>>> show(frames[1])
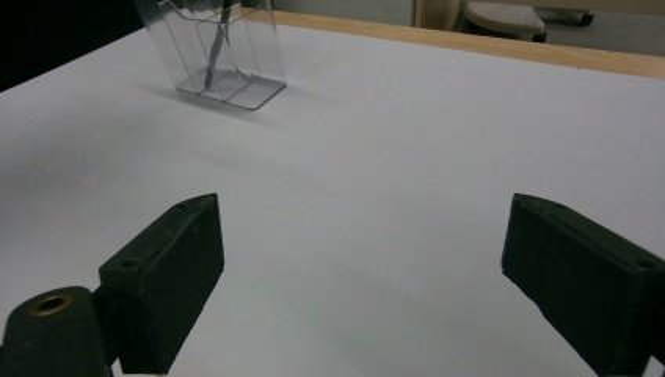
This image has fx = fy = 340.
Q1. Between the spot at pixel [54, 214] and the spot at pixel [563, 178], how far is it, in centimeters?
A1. Approx. 38.4 cm

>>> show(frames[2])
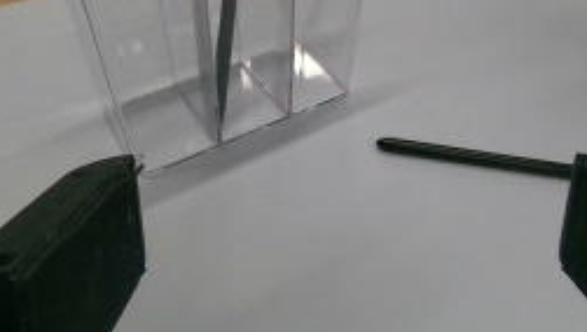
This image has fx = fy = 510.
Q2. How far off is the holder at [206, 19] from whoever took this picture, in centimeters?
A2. Approx. 20.4 cm

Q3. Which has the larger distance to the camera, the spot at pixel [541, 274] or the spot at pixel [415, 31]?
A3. The spot at pixel [415, 31]

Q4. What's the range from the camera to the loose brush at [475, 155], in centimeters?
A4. Approx. 25.4 cm

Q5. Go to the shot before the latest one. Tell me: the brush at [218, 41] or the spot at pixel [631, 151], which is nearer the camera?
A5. The spot at pixel [631, 151]

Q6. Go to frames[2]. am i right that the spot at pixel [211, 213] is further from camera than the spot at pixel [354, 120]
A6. No

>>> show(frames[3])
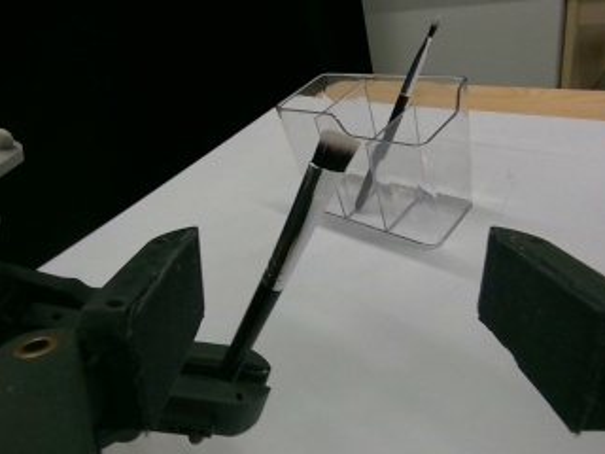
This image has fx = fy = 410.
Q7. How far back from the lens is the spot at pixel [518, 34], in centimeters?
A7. Approx. 128.8 cm

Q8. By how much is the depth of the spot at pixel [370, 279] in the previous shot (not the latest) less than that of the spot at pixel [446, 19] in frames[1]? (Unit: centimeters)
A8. 150.1 cm

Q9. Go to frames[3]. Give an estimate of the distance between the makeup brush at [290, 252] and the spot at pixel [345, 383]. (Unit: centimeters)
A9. Approx. 15.2 cm

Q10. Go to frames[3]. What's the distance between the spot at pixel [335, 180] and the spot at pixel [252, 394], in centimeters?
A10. Approx. 8.8 cm

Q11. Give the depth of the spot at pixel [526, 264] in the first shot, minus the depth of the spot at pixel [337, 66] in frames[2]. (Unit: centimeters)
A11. -17.9 cm

